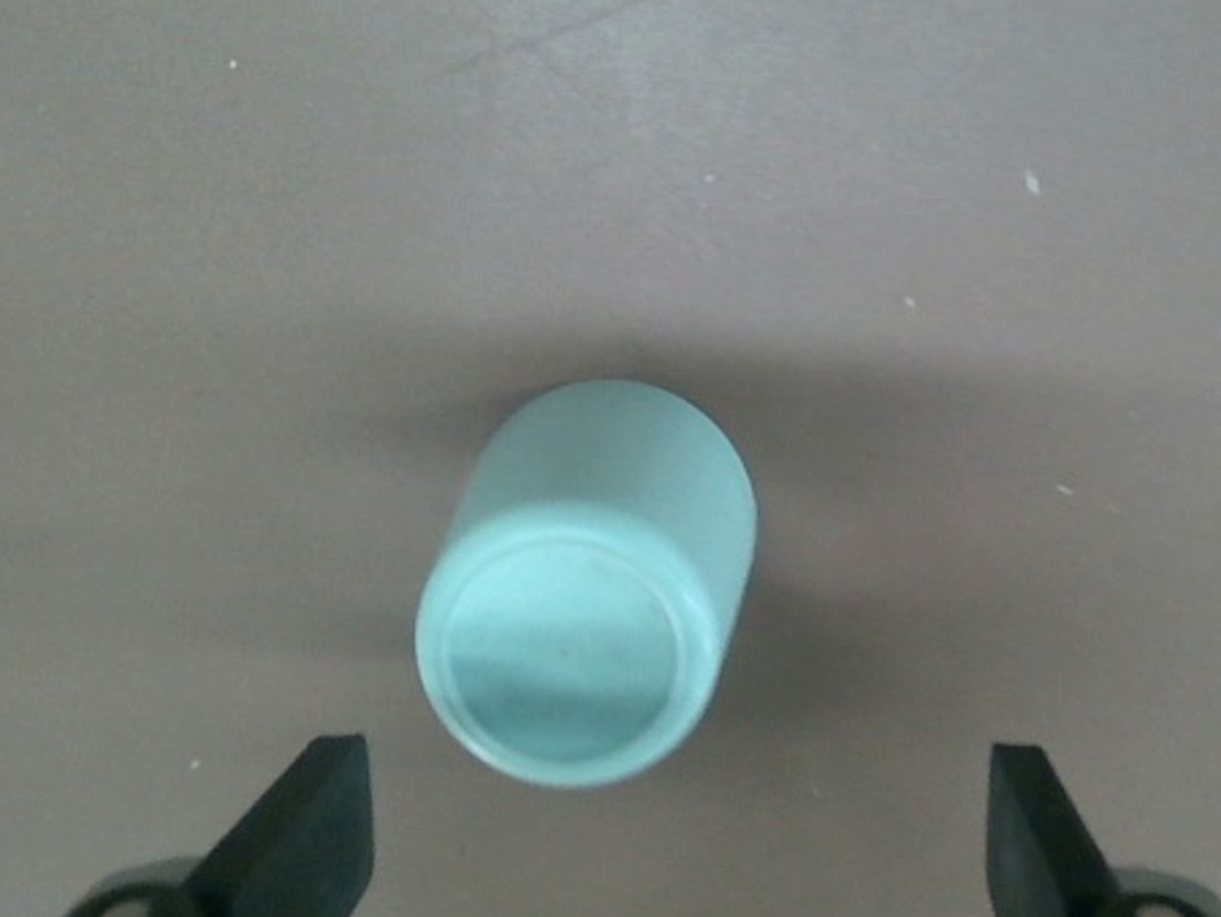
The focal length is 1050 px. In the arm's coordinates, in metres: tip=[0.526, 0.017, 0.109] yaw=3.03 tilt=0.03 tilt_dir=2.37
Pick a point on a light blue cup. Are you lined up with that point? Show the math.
Light blue cup: pixel (579, 606)
Spot straight below the gripper: (694, 689)
Error right in the image: about -0.021 m
Error up in the image: about 0.017 m
Image right, in the arm's axes = (cos(yaw), sin(yaw)) = (cos(3.03), sin(3.03)) = (-0.994, 0.111)
Image up, in the arm's axes = (-sin(yaw), cos(yaw)) = (-0.111, -0.994)
Move = error right * image right + error up * image up = -0.021 * (-0.994, 0.111) + 0.017 * (-0.111, -0.994) = (0.019, -0.019) m
Target = tip + move = (0.526, 0.017) + (0.019, -0.019) = (0.545, -0.002) m
Distance to move = sqrt(0.019^2 + (-0.019)^2) = 0.027 m
Lined up (within 0.02 m)? 0.027 >= 0.02, so no
